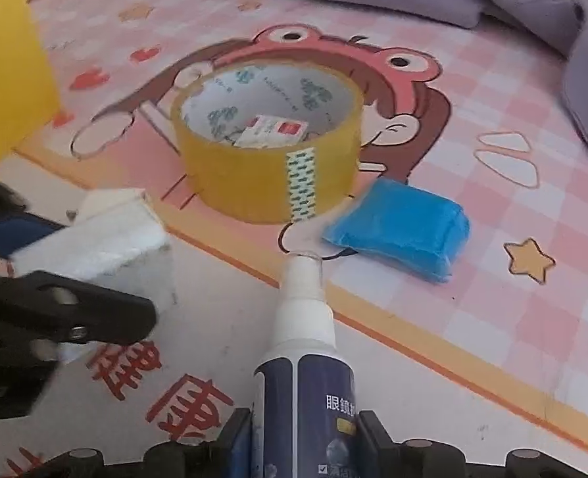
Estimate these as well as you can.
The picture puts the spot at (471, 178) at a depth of 0.245 meters.
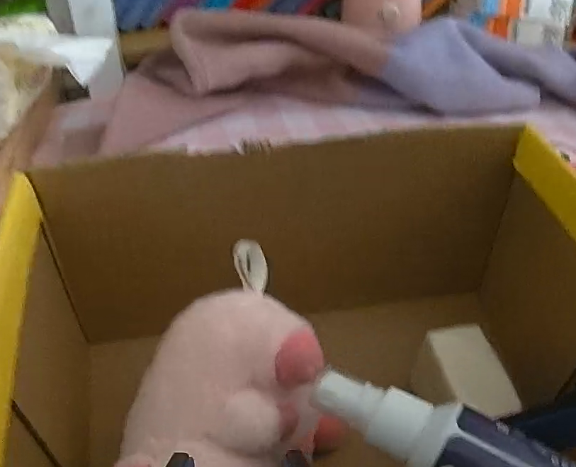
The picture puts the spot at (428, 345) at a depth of 0.233 meters.
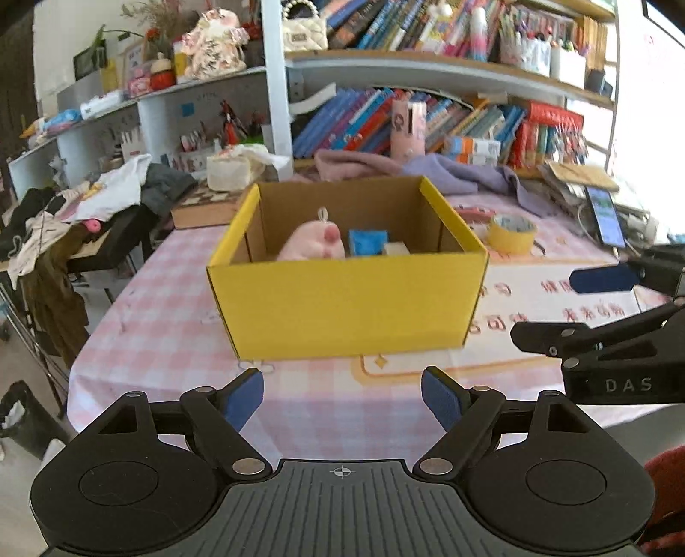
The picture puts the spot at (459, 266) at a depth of 0.256 meters.
